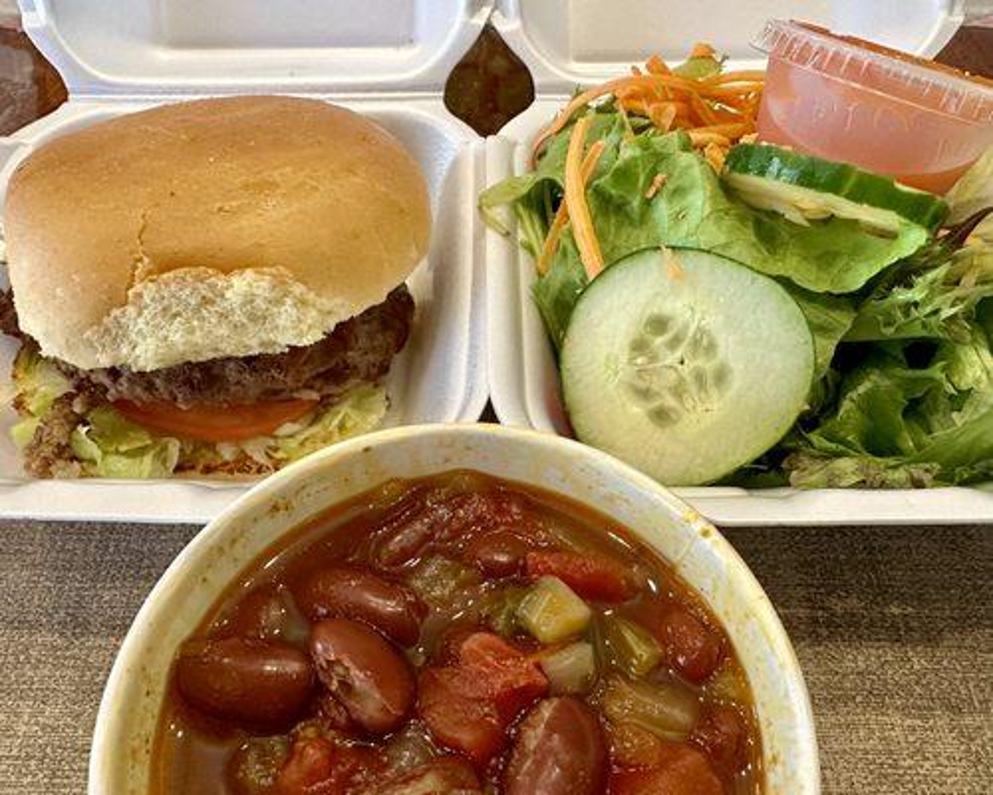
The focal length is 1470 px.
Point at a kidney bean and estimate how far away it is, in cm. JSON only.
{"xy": [245, 678], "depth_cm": 21.3}
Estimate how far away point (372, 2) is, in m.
0.402
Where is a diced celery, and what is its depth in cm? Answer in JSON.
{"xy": [652, 706], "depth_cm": 21.8}
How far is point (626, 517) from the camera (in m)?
0.233
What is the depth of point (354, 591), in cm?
22.2
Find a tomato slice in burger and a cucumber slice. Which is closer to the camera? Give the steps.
Tomato slice in burger: pixel (215, 418), depth ≈ 32.9 cm
Cucumber slice: pixel (686, 364), depth ≈ 29.4 cm
Compare the depths: 29.4 < 32.9
Closer to the camera: cucumber slice
